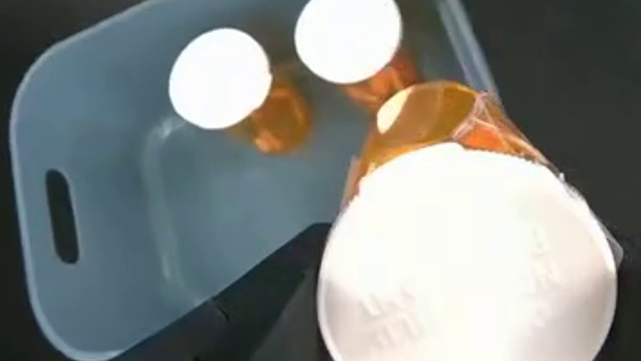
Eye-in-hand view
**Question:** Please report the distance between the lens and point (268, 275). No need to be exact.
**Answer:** roughly 8 centimeters

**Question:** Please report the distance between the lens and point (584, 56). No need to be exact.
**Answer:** roughly 27 centimeters

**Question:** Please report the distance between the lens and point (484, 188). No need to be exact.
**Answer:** roughly 7 centimeters

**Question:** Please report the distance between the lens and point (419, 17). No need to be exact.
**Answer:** roughly 26 centimeters

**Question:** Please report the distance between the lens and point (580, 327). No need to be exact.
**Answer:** roughly 8 centimeters

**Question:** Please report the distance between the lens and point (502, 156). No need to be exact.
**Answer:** roughly 8 centimeters

